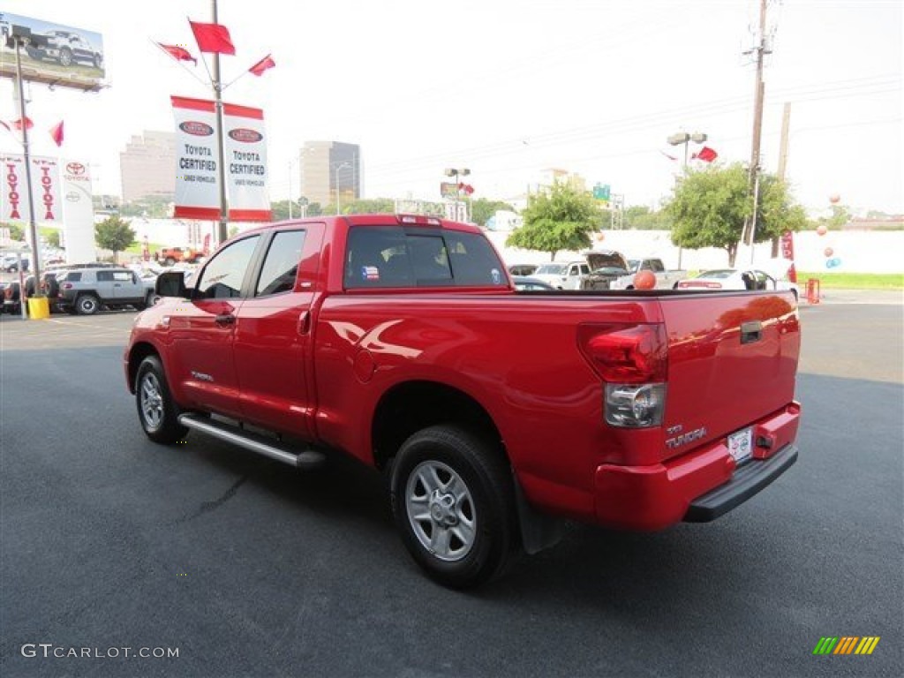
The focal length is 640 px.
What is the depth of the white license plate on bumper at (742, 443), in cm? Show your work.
Edge pixels: (740, 430), (740, 463)
Real size ≈ 16.7 cm
Size in pixels = 463 − 430 = 33 px
Depth = focal length × real size / size in pixels = 640 × 16.7 / 33 = 323.9 cm
